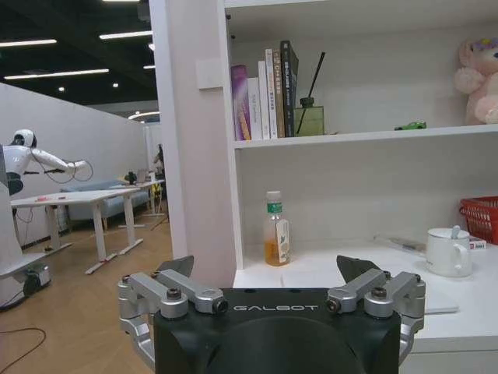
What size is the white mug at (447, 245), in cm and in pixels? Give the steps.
Physical span ≈ 11.1 cm
Opposite edges: (446, 228), (450, 275)
Span in the image = √((450 - 446)² + (275 - 228)²) = 47 px
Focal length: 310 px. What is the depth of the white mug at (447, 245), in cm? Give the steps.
Depth = focal length × physical span / span in the image = 310 × 11.1 / 47 = 73.2 cm
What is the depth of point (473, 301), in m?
0.586
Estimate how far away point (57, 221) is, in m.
4.614
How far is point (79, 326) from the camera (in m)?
2.023
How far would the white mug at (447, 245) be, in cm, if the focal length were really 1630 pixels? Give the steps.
Depth = focal length × physical span / span in the image = 1630 × 11.1 / 47 = 385.0 cm
